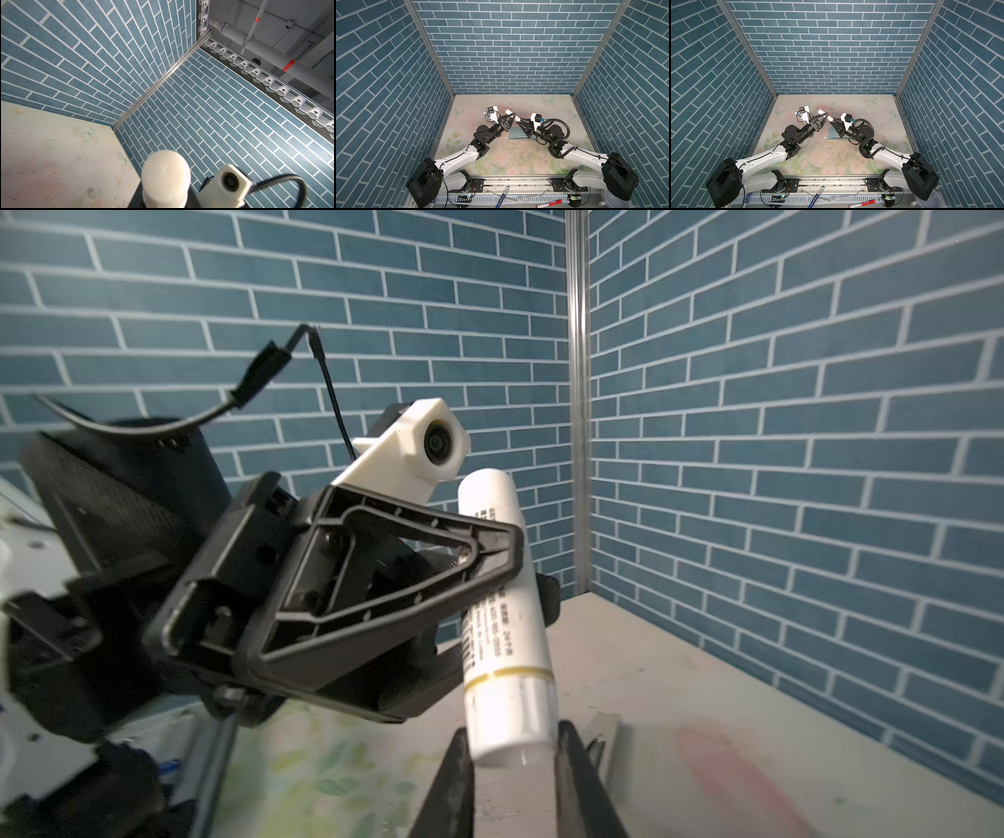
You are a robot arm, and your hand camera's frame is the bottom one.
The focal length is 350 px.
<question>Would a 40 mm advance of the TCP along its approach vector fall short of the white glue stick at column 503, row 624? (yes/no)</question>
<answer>No</answer>
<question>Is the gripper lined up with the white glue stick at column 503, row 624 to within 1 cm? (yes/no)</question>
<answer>No</answer>
